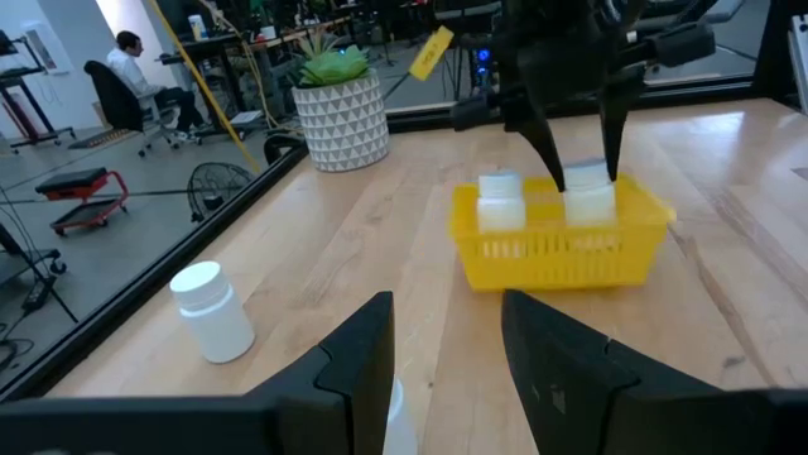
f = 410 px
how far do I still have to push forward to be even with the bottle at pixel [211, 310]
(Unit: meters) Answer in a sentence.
The forward distance from the fingertips along the tool axis to the bottle at pixel [211, 310] is 0.158 meters.
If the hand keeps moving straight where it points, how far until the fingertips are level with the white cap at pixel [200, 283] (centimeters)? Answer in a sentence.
Projected onto the approach axis, the distance from the fingertips to the white cap at pixel [200, 283] comes to 15.9 centimeters.
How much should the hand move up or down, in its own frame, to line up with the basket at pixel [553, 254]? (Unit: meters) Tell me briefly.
Shift 0.058 meters down.
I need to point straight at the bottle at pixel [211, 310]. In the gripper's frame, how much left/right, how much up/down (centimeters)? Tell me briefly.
You'd move 15.1 centimeters left and 9.7 centimeters down.
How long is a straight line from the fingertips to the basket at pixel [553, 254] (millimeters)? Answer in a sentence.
Right now, the basket at pixel [553, 254] is 201 millimeters from the gripper tips.
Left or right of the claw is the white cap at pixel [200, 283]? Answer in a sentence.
Horizontally, the white cap at pixel [200, 283] is offset from the gripper to the left.
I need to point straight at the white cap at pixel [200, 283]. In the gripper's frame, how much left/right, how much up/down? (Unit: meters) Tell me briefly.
Move the gripper 0.156 meters left and 0.076 meters down.
